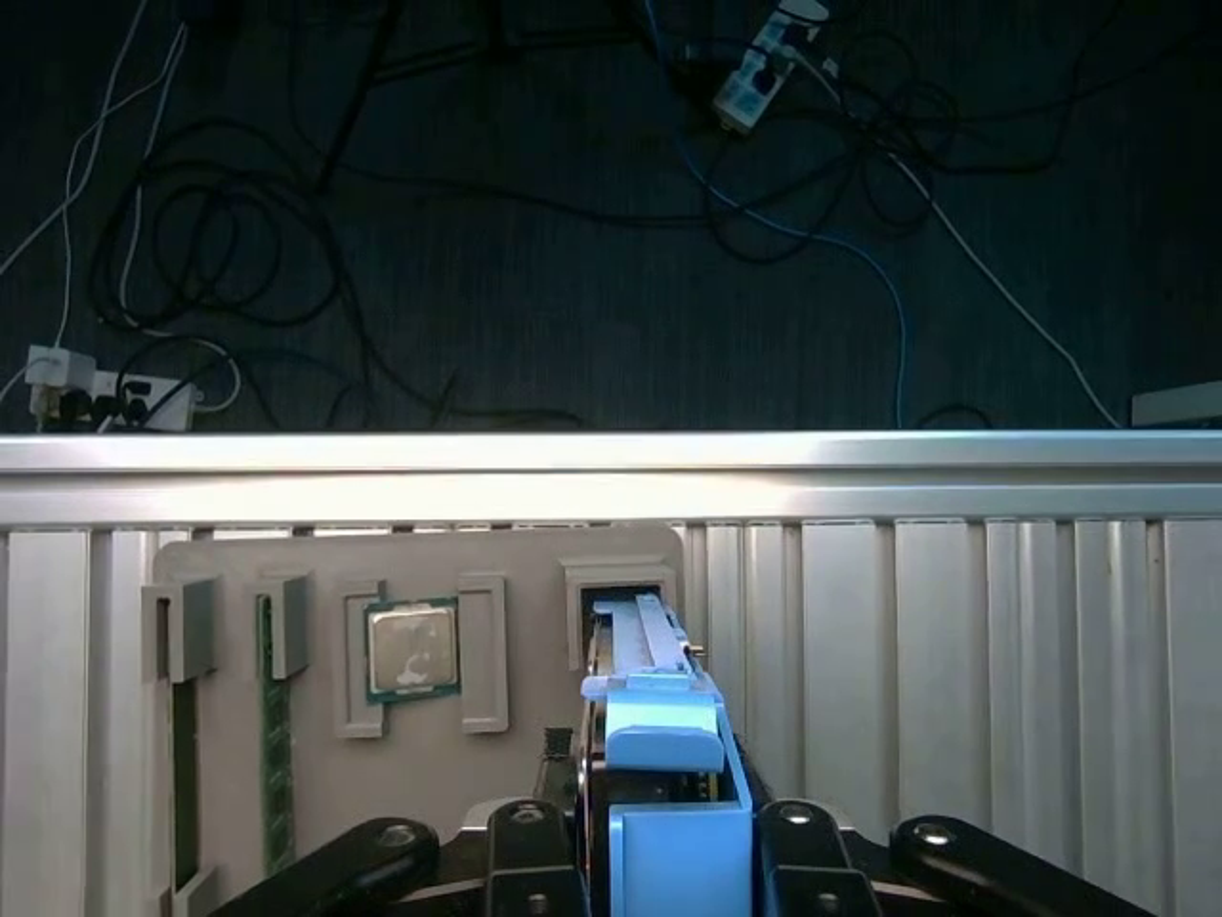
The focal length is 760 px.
**Question:** What is the distance between the camera and the light-blue side rail seen at (x=673, y=812)? Answer in m.
**Answer:** 0.110 m.

**Question:** What is the distance between the camera and the processor chip seen at (x=411, y=650)? Answer in m.
**Answer:** 0.286 m.

**Question:** What is the distance between the camera and the grey tray seen at (x=516, y=574)? Answer in m.
**Answer:** 0.296 m.

**Question:** What is the distance between the camera and the slatted metal tabletop seen at (x=955, y=669)? Answer in m.
**Answer:** 0.313 m.

**Question:** I'm about to grab the processor chip seen at (x=411, y=650). How wide is it? Answer in m.
**Answer:** 0.035 m.

